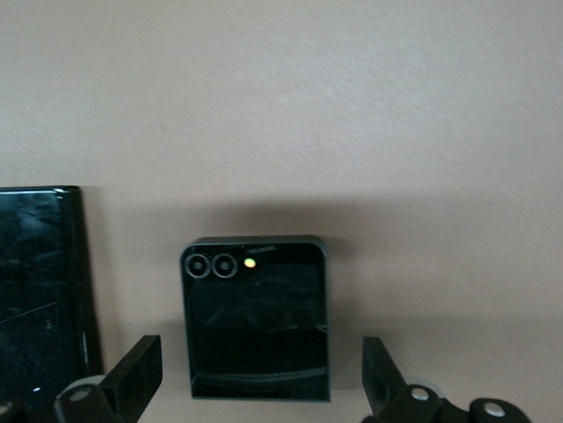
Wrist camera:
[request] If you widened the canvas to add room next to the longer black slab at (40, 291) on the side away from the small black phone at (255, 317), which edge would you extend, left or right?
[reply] Left.
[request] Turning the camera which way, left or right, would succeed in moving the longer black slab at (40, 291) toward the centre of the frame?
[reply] Left.
